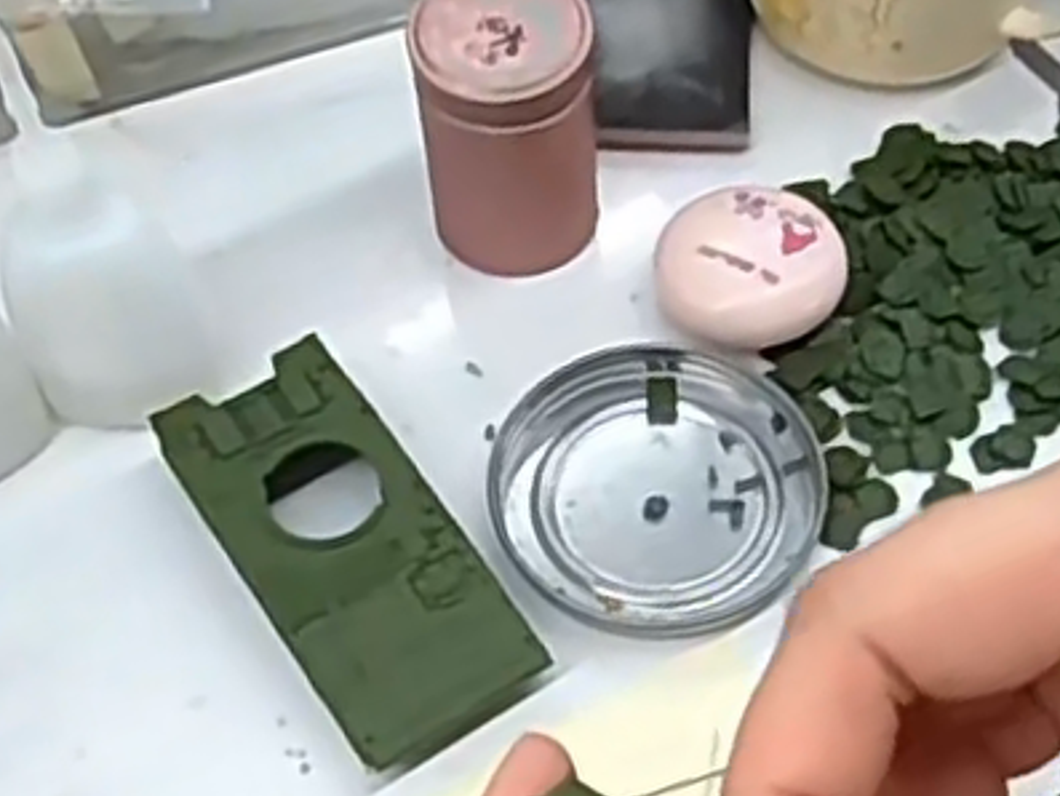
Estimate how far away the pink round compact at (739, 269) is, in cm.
40.3
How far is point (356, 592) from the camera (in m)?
0.347
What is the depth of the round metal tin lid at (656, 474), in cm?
37.9
